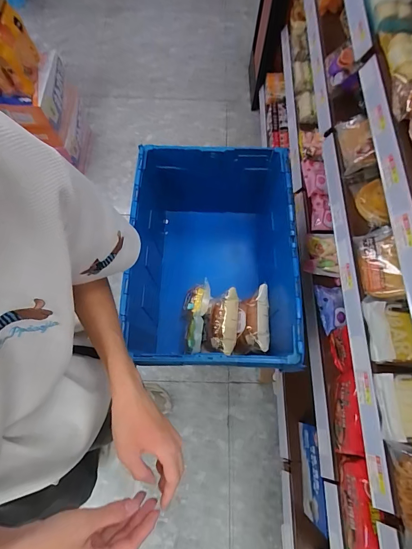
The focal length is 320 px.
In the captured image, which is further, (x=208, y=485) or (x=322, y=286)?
(x=208, y=485)

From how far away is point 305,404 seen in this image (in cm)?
112.7

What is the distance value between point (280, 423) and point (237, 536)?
40.3 cm

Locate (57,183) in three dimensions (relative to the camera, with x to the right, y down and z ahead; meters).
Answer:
(-0.112, -0.069, 0.246)

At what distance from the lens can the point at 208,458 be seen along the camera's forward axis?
3.985 ft

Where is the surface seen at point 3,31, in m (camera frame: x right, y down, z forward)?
(-0.700, -0.843, 1.121)

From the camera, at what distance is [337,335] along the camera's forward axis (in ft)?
2.951

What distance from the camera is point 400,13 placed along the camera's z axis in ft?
2.217

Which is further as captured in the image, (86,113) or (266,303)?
(86,113)

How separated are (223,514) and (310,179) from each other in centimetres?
121.6

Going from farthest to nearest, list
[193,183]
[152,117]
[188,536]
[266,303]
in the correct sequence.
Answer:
[152,117], [188,536], [193,183], [266,303]

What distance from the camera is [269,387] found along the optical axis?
1308mm

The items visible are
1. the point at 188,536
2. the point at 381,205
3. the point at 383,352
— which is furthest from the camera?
the point at 188,536

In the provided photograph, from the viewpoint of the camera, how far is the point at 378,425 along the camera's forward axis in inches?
24.77

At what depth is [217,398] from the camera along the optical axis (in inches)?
51.76

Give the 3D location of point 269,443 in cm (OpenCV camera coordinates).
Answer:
(24.5, 65.6, 125.6)

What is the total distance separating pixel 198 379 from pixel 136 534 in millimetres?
997

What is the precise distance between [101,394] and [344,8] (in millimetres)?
1223

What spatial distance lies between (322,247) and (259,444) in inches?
31.55

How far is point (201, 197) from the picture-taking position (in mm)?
1082

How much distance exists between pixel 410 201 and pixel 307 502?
96.2cm

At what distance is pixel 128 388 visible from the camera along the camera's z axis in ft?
1.301

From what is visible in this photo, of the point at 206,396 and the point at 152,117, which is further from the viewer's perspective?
the point at 152,117
